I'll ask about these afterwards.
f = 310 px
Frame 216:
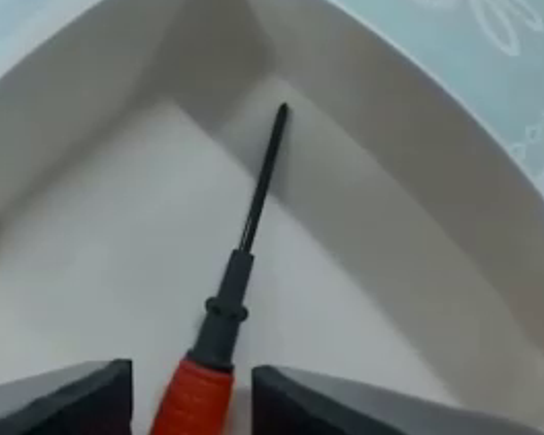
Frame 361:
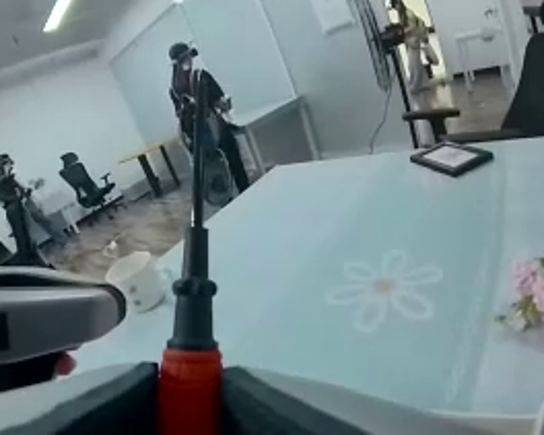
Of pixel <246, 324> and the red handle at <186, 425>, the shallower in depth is the red handle at <186, 425>.
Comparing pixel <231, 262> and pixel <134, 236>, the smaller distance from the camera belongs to pixel <231, 262>.
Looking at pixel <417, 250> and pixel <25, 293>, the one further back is pixel <417, 250>.
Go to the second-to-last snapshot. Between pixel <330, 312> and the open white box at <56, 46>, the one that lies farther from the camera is pixel <330, 312>.
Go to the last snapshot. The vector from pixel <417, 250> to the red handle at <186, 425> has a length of 0.459 m.
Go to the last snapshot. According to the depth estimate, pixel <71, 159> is 3.809 m from the camera.
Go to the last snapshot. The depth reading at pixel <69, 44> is 3.828 m.
